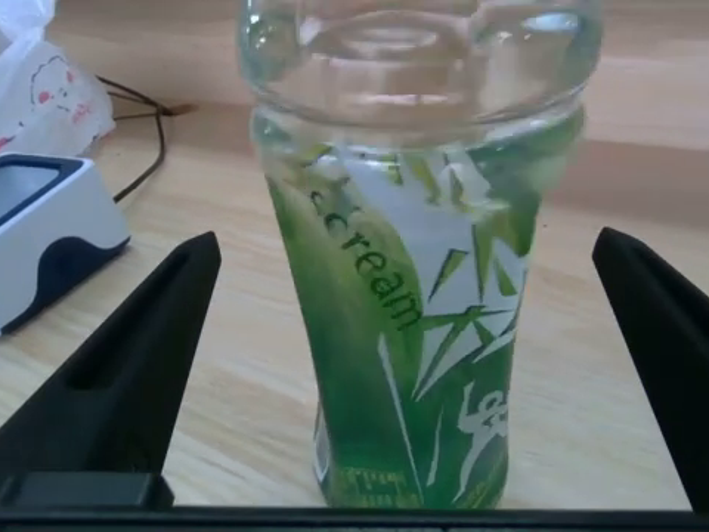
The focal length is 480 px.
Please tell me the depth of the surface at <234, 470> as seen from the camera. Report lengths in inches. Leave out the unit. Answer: 8.7
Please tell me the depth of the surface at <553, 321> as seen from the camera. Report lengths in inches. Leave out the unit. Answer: 10.5
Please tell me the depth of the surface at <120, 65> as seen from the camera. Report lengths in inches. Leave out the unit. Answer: 28.8
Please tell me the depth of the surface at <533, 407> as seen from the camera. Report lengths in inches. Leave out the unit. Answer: 8.8
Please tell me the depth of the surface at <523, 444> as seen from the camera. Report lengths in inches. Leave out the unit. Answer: 8.2
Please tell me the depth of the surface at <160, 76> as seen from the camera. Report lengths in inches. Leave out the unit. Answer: 27.6
